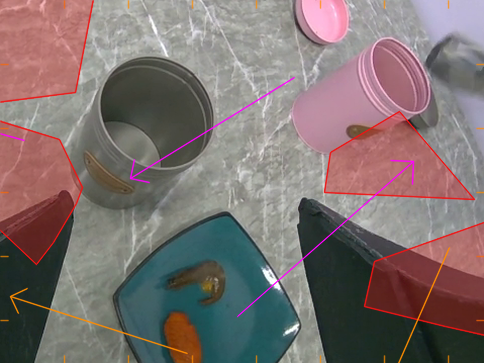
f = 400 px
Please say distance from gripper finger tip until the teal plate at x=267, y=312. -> 0.369 m.
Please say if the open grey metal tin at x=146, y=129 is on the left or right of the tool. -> Left.
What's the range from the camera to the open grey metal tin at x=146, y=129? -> 0.465 m.
